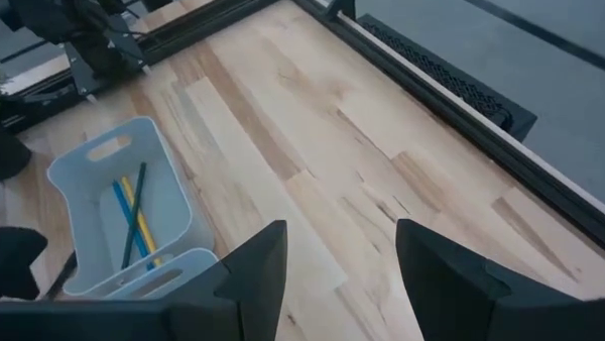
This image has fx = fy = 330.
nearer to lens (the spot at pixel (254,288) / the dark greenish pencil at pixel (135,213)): the spot at pixel (254,288)
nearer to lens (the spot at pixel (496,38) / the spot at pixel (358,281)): the spot at pixel (358,281)
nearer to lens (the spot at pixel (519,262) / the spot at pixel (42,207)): the spot at pixel (519,262)
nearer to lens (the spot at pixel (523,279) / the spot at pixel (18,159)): the spot at pixel (523,279)
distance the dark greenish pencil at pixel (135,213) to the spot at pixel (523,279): 45.0 centimeters
